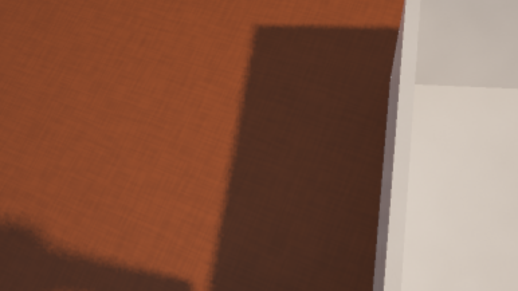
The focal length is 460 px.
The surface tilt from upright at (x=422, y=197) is 90 degrees.
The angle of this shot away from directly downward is 25 degrees.
